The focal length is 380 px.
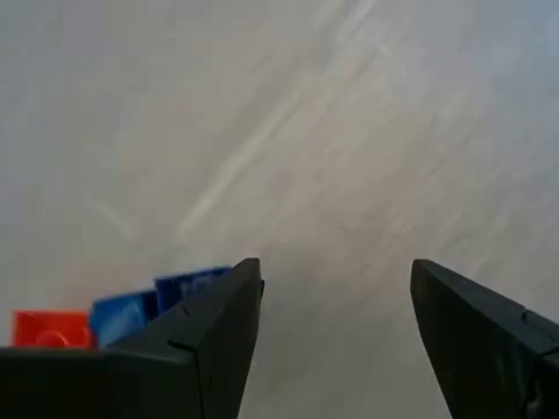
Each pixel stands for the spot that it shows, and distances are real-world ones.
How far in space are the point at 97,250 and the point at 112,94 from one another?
7.7 centimetres

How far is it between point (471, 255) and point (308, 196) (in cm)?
8.3

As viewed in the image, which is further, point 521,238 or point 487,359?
point 521,238

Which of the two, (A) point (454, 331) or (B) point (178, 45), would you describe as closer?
(A) point (454, 331)

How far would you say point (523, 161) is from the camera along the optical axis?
0.185 metres

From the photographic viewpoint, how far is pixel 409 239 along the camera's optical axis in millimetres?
178

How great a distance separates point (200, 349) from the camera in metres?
0.063

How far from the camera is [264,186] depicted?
182mm

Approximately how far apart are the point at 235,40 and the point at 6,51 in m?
0.115

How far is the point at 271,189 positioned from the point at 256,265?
83 millimetres

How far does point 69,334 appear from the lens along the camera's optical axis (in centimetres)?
14.7

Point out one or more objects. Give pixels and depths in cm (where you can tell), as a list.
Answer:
- red block (52,329): 14.8 cm
- blue block (191,289)

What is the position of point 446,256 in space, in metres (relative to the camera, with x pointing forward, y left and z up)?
(0.177, -0.080, -0.023)

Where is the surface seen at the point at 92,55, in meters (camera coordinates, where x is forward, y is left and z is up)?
(0.192, 0.094, 0.078)

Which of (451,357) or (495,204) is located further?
(495,204)

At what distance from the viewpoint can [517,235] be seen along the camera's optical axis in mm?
179

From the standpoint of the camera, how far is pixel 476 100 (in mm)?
189

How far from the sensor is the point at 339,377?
0.169 meters
